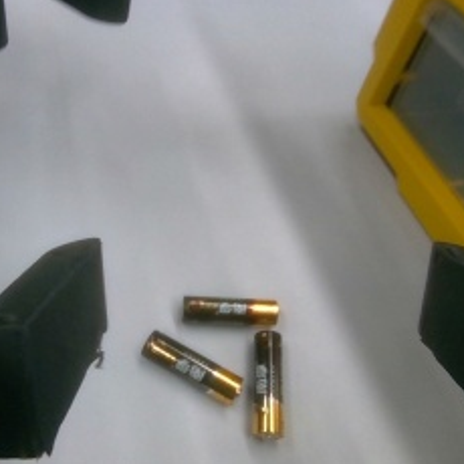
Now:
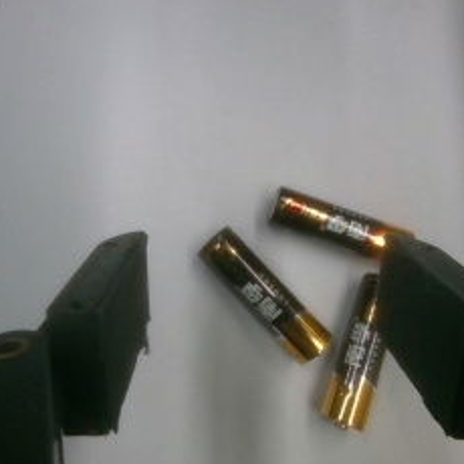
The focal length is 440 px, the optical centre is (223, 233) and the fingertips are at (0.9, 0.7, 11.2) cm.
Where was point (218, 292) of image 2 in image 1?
[158, 374]
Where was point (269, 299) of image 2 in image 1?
[195, 366]
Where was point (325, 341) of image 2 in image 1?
[240, 383]
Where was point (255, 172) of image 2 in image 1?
[165, 292]
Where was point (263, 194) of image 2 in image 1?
[174, 305]
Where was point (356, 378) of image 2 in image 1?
[266, 400]
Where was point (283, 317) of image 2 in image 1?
[207, 376]
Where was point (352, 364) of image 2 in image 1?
[261, 392]
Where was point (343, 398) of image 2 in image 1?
[263, 416]
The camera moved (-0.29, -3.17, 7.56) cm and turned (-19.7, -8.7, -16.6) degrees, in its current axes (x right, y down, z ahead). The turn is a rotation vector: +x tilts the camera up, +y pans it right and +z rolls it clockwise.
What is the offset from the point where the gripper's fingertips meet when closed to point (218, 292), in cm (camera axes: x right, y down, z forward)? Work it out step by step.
In image 1: (158, 374)
Lens distortion: small
Without the rotation = (158, 374) rotated by (19.7, 8.7, 16.6) degrees = (212, 206)
Disparity in y = 206 - 292 = -86 px
Pixels from centre = 206 - 233 = -27 px
Depth = (focal length * move down - pixels from centre * move ahead) / disparity = (440 * (-3.17) - (-27) * 7.56) / (-86) = (-1394.8 - (-204.12)) / (-86) = -1190.68 / (-86) = 13.8 cm
Right of the camera = (x - centre x) * depth / focal length = (218 - 223) * 13.8 / 440 = -0.2 cm
Down from the camera = (y - centre y) * depth / focal length = (292 - 233) * 13.8 / 440 = 1.9 cm
Offset = (right, down, depth) - fingertips = (-0.2, 1.9, 13.8) - (0.9, 0.7, 11.2) = (-1.1, 1.2, 2.6) cm
Between the fingers? no
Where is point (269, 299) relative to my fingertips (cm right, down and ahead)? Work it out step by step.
In image 1: (195, 366)
Lens distortion: small
Without the rotation = (195, 366) rotated by (19.7, 8.7, 16.6) degrees = (248, 209)
Disparity in y = 209 - 299 = -90 px
Pixels from centre = 209 - 233 = -24 px
Depth = (focal length * move down - pixels from centre * move ahead) / disparity = (440 * (-3.17) - (-24) * 7.56) / (-90) = (-1394.8 - (-181.44)) / (-90) = -1213.36 / (-90) = 13.5 cm
Right of the camera = (x - centre x) * depth / focal length = (269 - 223) * 13.5 / 440 = 1.4 cm
Down from the camera = (y - centre y) * depth / focal length = (299 - 233) * 13.5 / 440 = 2.0 cm
Offset = (right, down, depth) - fingertips = (1.4, 2.0, 13.5) - (0.9, 0.7, 11.2) = (0.5, 1.3, 2.3) cm
Between the fingers? no
